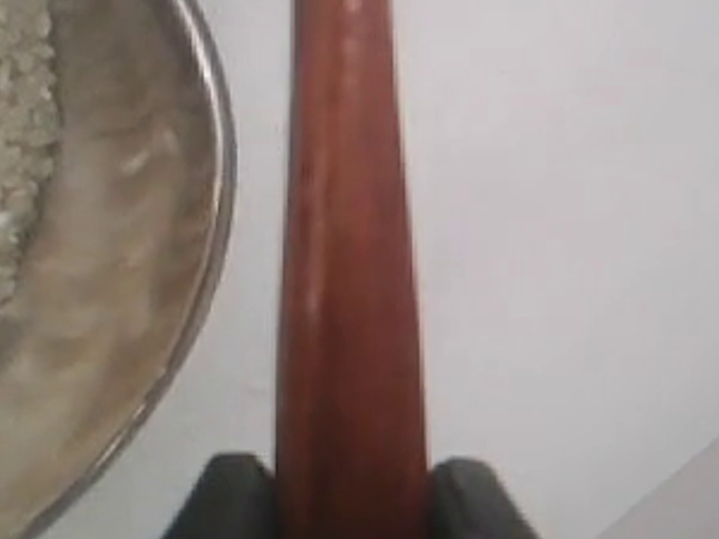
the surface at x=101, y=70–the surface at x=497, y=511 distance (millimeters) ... 110
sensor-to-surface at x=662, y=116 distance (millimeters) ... 406
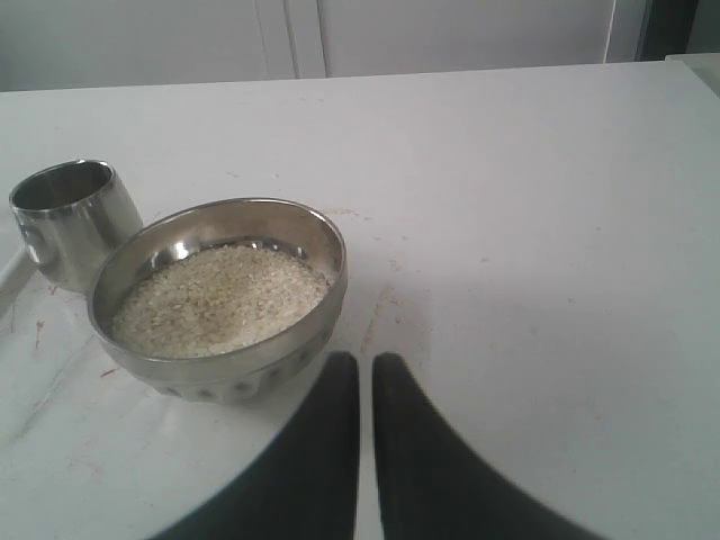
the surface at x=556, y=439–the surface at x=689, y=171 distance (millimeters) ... 300
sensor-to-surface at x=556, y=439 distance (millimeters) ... 281
